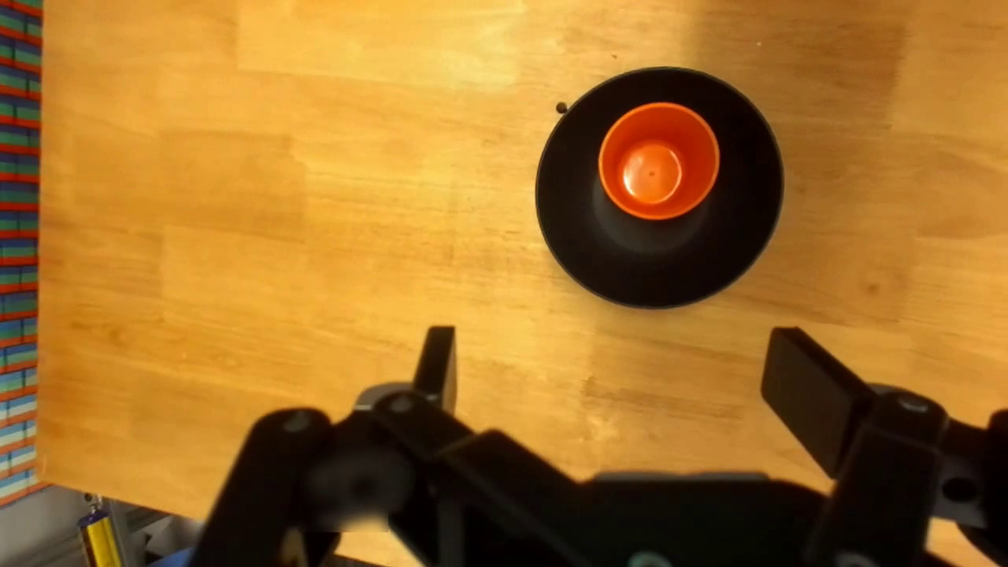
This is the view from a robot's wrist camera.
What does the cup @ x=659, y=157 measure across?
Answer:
Maybe 88 millimetres.
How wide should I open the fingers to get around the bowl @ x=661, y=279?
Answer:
About 174 millimetres across.
